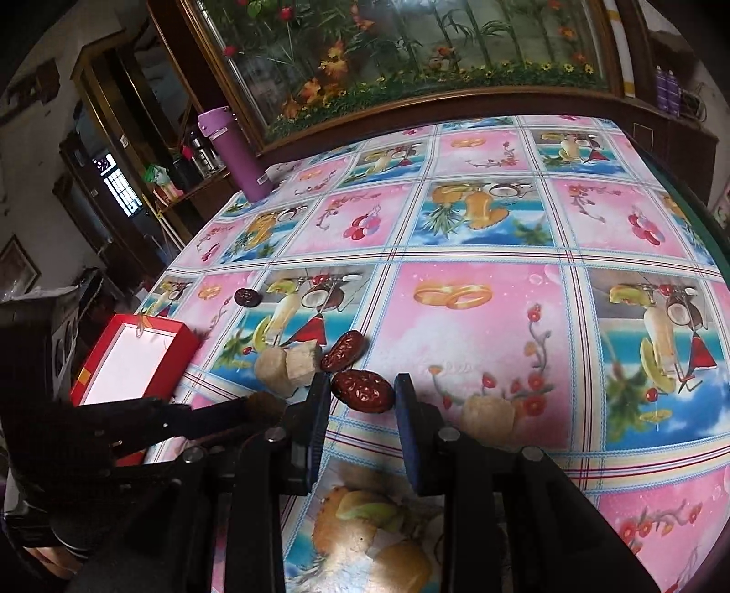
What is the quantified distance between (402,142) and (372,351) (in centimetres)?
38.6

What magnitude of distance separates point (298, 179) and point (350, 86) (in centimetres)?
89.8

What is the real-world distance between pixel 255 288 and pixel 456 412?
0.23m

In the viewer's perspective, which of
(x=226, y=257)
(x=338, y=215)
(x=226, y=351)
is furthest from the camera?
(x=226, y=257)

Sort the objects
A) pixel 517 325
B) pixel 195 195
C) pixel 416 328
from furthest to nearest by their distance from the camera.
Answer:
pixel 195 195, pixel 416 328, pixel 517 325

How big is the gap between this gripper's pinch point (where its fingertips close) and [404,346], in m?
0.05

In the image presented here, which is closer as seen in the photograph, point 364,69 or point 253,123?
point 364,69

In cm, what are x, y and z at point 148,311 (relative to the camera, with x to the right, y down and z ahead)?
(-34.9, 0.4, 36.3)

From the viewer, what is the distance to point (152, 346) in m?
0.28

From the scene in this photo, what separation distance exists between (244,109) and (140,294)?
2654mm

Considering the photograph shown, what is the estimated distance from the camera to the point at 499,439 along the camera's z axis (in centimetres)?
10.6

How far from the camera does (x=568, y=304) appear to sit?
0.469ft

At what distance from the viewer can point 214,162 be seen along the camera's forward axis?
1.45 metres

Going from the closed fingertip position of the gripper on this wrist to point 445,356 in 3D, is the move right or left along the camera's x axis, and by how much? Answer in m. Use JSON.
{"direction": "right", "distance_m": 0.048}

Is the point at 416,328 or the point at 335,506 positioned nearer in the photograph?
the point at 335,506

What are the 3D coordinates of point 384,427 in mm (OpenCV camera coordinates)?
(12, 64, 141)

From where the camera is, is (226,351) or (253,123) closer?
(226,351)

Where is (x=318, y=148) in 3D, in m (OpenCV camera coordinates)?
(-0.203, -0.766, 1.174)

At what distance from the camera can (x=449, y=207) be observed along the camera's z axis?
25.3 centimetres

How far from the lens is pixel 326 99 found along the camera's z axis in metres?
1.03

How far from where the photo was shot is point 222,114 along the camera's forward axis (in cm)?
37.8

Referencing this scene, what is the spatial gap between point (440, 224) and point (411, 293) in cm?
8.6

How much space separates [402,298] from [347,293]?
0.05m

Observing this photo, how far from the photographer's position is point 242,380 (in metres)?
0.20

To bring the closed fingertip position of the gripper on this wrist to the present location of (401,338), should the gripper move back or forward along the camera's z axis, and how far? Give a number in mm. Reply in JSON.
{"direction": "forward", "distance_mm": 47}

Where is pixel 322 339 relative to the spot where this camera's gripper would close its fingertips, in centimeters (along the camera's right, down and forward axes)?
(-2.9, -1.4, 6.9)

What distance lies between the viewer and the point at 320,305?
0.22 meters
